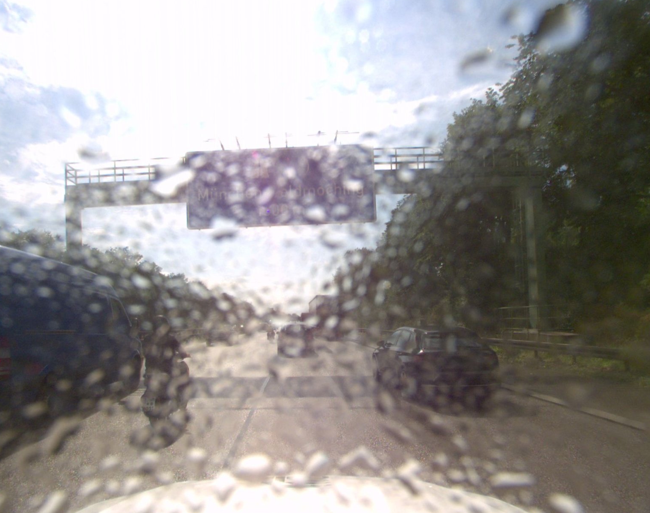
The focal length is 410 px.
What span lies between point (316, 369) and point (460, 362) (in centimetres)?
652

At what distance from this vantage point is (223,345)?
27.6 meters

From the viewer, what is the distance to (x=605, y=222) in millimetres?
20821

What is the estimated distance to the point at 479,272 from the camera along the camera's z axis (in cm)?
2854

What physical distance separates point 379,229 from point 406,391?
1078cm

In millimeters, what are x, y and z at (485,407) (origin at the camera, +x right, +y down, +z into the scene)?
(2731, 2573, 7094)

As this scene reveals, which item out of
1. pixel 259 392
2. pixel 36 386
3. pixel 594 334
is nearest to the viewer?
pixel 36 386

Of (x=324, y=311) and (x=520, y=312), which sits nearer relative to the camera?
(x=520, y=312)

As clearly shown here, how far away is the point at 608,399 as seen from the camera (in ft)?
25.7

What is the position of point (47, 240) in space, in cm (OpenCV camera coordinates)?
(-4380, -261, 6248)

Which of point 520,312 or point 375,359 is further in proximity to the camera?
point 520,312

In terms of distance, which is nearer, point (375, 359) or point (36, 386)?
point (36, 386)

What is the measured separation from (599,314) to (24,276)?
778 inches

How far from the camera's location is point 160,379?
5.43 meters

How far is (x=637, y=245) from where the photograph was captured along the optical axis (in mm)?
19211

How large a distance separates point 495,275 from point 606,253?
322 inches

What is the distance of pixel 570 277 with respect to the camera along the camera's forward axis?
70.2 feet

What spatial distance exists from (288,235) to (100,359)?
1118 centimetres

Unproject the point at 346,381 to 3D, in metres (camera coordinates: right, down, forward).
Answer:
(0.50, 3.17, 10.36)

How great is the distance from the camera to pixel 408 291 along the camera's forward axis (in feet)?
166

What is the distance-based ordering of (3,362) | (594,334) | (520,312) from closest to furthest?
(3,362)
(594,334)
(520,312)

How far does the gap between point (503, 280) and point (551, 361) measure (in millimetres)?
13413

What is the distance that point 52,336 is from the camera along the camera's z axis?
5.92m
